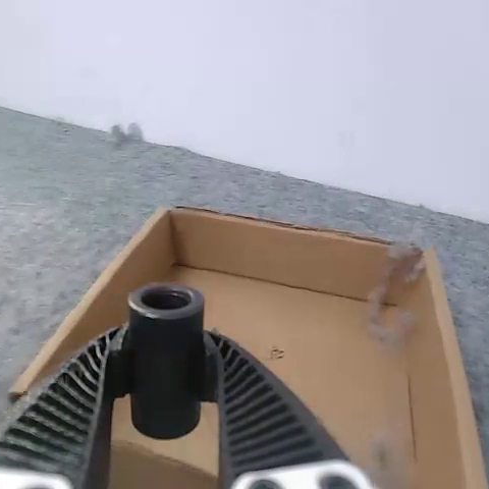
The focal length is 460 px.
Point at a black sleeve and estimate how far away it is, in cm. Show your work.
Pixel: (164, 372)
Edge pixels: (129, 361), (206, 361)
Apparent span = 206 - 129 = 77 px
Actual span ~ 1.9 cm
Depth = focal length * actual span / apparent span = 460 * 1.9 / 77 = 11.4 cm
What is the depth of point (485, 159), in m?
0.382
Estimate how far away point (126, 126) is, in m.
0.523
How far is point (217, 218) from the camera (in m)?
0.298
